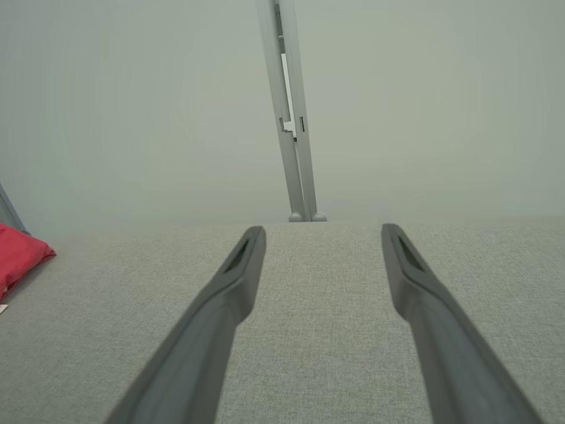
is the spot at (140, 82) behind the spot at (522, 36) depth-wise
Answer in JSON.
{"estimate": true}

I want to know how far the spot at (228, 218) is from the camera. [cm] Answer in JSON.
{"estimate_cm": 89.5}

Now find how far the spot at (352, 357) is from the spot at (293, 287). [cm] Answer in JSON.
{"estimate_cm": 10.8}

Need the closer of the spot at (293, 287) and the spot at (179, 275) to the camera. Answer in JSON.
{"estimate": "spot at (293, 287)"}

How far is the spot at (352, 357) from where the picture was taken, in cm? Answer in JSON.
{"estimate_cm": 23.6}

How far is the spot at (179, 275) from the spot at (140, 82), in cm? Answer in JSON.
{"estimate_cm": 61.7}

